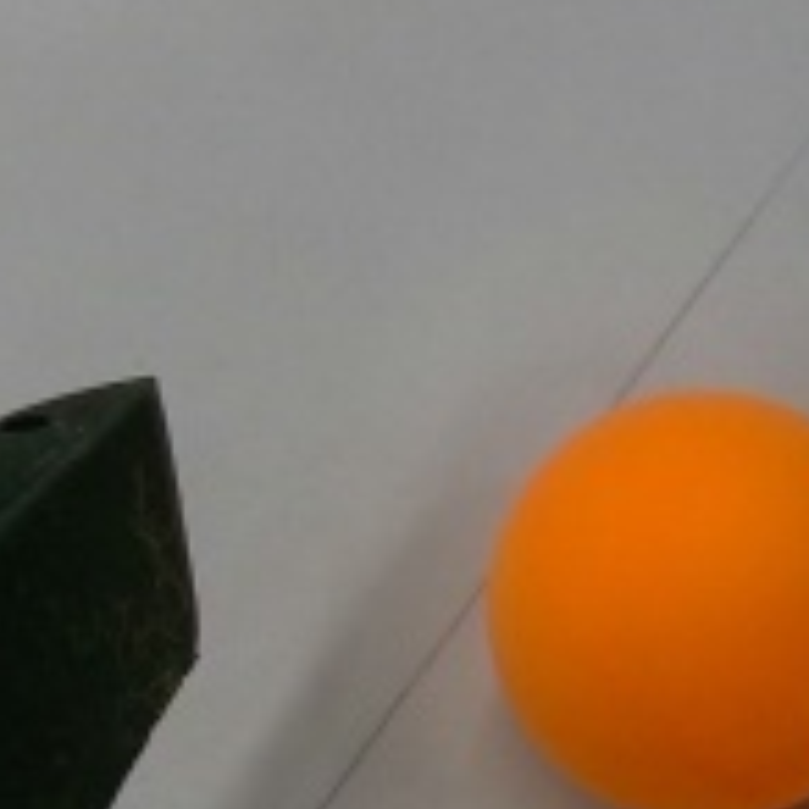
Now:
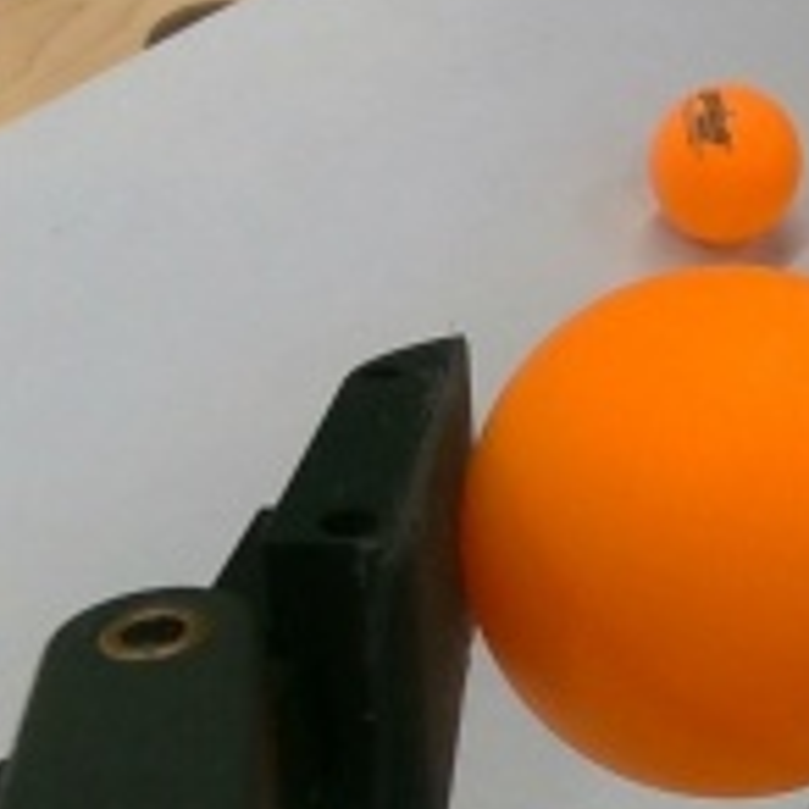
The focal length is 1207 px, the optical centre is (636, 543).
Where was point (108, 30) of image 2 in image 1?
out of view
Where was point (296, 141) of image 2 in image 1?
out of view
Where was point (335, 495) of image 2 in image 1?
on the gripper
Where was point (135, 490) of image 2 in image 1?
out of view
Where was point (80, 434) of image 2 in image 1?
out of view
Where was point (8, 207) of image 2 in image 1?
out of view
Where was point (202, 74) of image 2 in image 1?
out of view
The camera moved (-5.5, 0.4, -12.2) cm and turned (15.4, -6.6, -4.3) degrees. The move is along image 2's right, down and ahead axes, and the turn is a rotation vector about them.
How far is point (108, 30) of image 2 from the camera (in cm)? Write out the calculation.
Match in image 1: out of view, so can't triangulate
Depth by eye ≈ 41.7 cm
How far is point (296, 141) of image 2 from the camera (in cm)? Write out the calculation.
Match in image 1: out of view, so can't triangulate
Depth by eye ≈ 35.1 cm
